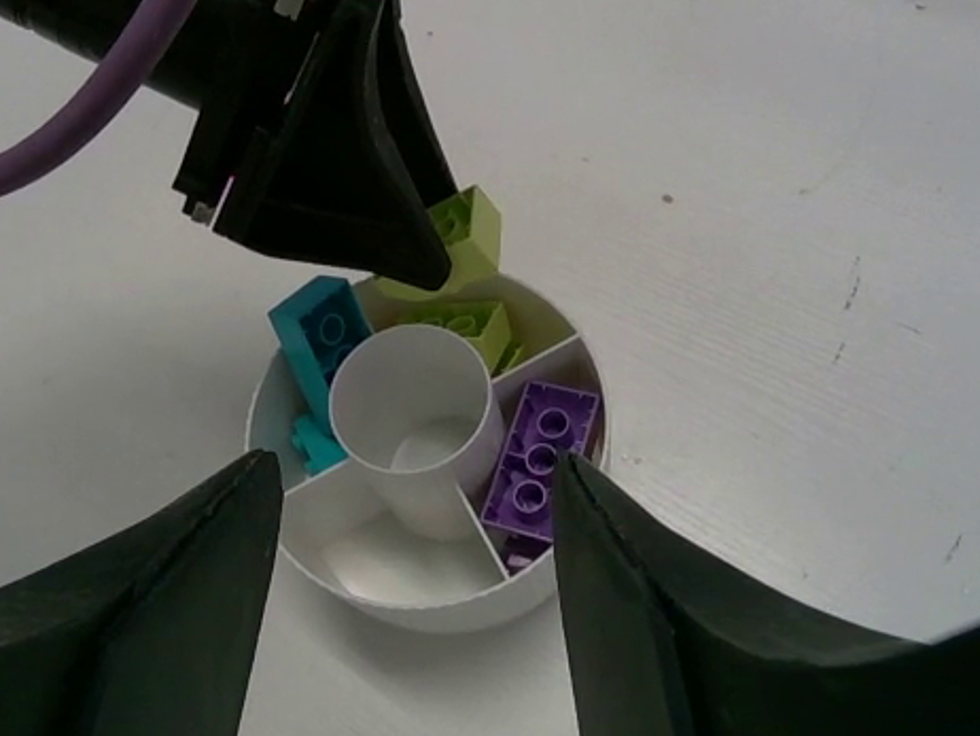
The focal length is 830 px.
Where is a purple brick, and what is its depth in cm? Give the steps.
Location: (556, 418)
Edges: (503, 558), (566, 389)
Size in pixels = √((566 − 503)² + (558 − 389)²) = 180 px
Real size ≈ 7.3 cm
Depth = focal length × real size / size in pixels = 830 × 7.3 / 180 = 33.7 cm
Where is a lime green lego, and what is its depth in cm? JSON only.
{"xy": [465, 219], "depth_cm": 32.0}
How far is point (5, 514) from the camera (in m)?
0.46
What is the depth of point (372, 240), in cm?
29.2
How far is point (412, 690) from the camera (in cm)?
37.9
